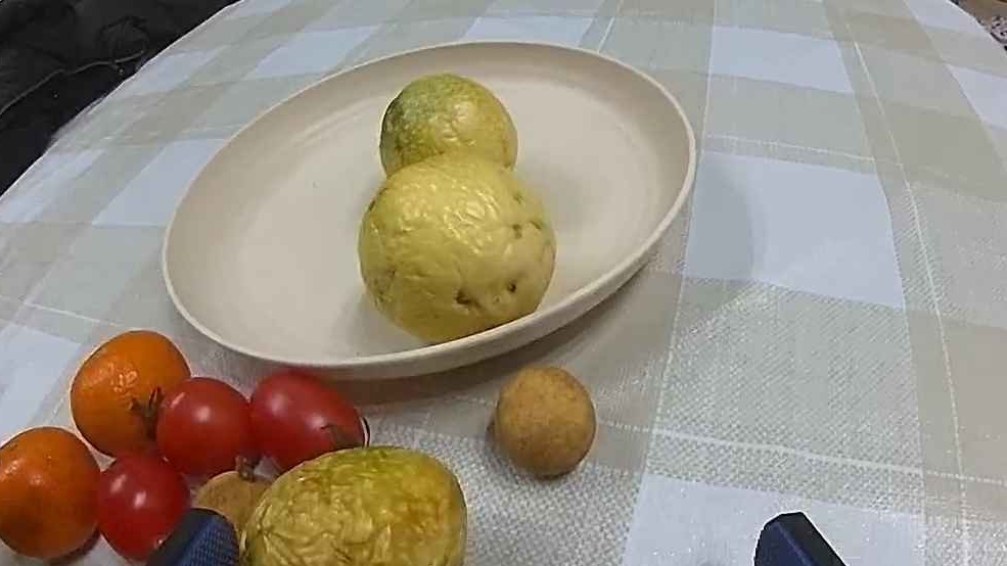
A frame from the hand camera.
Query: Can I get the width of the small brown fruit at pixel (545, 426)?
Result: 2.5 centimetres
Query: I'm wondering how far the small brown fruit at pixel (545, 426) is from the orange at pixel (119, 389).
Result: 12.5 centimetres
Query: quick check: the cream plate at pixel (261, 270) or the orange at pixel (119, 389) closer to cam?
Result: The orange
